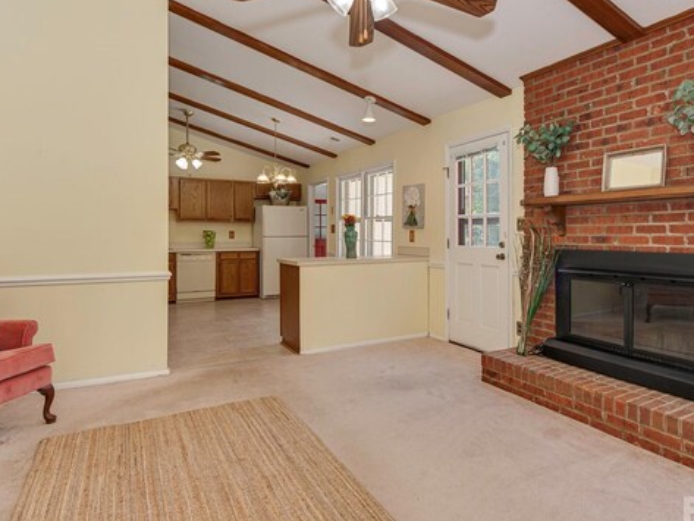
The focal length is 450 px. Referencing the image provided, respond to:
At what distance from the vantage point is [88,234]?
3634 millimetres

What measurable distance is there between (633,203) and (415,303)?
2574 mm

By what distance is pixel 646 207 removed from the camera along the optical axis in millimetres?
2858

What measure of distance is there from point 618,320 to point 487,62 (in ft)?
7.37

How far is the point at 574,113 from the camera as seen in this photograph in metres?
3.31

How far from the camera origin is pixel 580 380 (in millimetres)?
2865

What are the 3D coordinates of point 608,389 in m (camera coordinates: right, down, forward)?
(1.58, 0.78, 2.70)

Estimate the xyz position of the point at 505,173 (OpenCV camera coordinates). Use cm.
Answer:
(146, -80, 399)

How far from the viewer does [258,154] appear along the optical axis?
27.2ft

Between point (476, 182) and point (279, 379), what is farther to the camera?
point (476, 182)

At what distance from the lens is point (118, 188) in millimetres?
3690

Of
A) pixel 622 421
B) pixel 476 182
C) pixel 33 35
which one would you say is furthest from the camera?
pixel 476 182

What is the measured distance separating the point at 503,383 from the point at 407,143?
3.18 meters

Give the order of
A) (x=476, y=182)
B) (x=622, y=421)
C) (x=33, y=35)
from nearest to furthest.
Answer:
1. (x=622, y=421)
2. (x=33, y=35)
3. (x=476, y=182)

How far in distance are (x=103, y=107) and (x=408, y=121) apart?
311cm

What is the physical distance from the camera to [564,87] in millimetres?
3378

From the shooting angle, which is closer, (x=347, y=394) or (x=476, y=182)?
(x=347, y=394)

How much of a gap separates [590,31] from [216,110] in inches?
193

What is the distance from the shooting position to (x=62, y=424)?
292 centimetres

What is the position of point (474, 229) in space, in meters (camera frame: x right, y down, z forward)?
(1.30, -0.32, 4.46)

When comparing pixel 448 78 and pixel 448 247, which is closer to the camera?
pixel 448 78

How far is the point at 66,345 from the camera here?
11.8 ft

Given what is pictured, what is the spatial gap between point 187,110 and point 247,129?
0.91 meters
